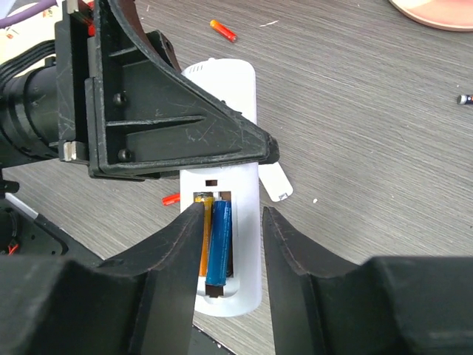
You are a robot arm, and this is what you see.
By how much should the gripper move forward to bring its tips level with the yellow-orange battery at (208, 199), in centimetres? Return JSON.
Answer:
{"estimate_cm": 0.8}
If you want to line up with the yellow-orange battery at (208, 199), is it a left or a right move? Return JSON.
Answer:
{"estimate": "left"}
Sideways move to line up with the blue battery at (219, 251), please. I need it in centimetres. Return JSON. Positive means left.
Answer:
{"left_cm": 0.6}
